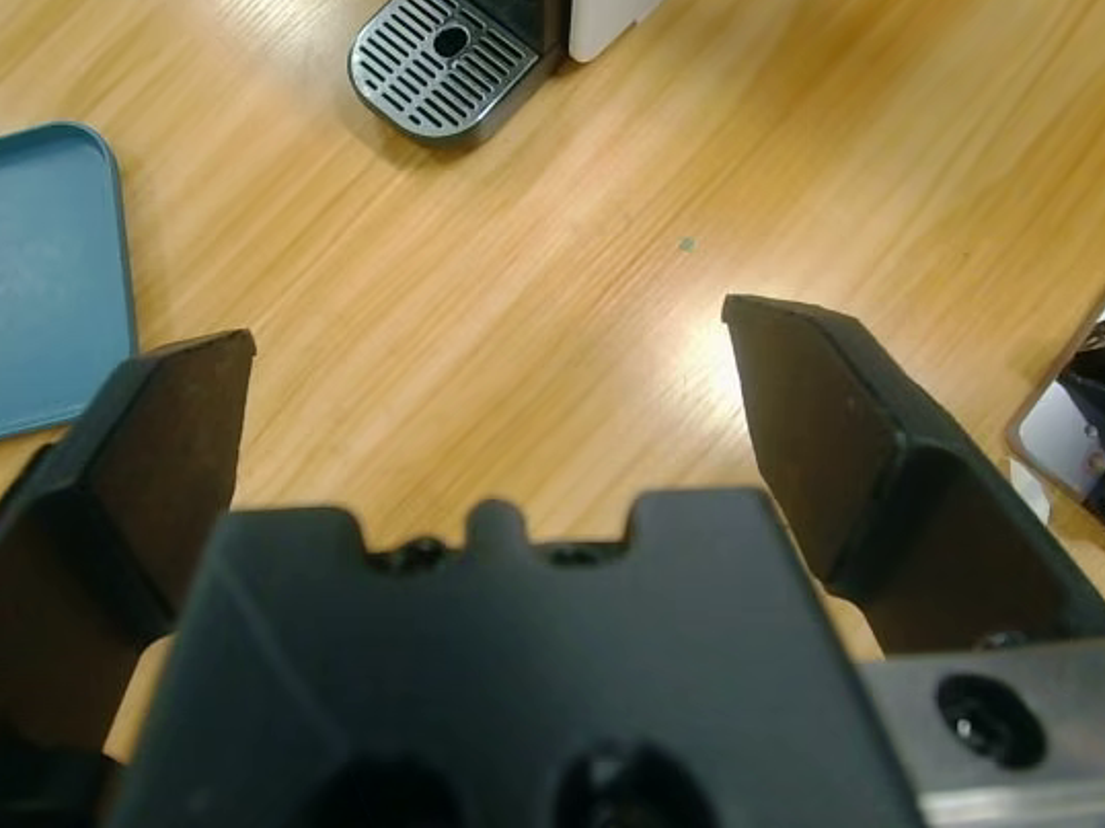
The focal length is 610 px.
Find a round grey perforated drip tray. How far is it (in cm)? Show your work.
Pixel: (434, 66)
Opposite edges: (396, 123), (476, 6)
Size in pixels = √((476 − 396)² + (123 − 6)²) = 142 px
True size ≈ 7.6 cm
Distance from the camera = focal length × true size ÷ size in pixels = 610 × 7.6 ÷ 142 = 32.6 cm
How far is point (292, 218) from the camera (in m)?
0.329
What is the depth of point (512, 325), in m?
0.309
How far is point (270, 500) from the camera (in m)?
0.301
